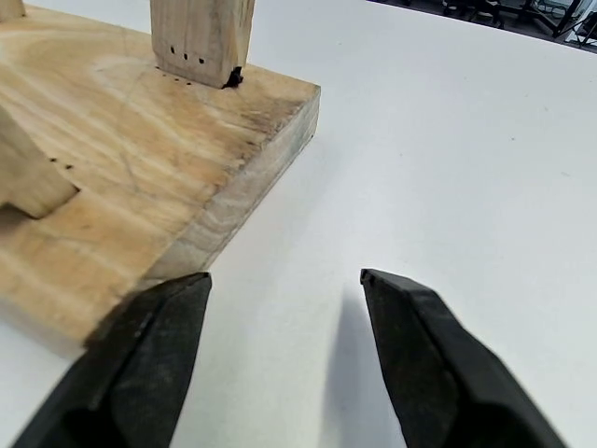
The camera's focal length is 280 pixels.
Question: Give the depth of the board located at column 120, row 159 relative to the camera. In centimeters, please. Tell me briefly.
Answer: Around 10.7 centimetres.

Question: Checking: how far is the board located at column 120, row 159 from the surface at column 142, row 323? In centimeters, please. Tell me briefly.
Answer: Approximately 7.4 centimetres.

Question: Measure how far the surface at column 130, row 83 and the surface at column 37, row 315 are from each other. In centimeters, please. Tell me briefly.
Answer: Best guess: 12.0 centimetres.

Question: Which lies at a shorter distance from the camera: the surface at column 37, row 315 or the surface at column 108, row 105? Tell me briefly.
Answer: The surface at column 37, row 315 is the nearer one.

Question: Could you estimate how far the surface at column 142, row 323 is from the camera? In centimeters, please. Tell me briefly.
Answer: About 6.4 centimetres.

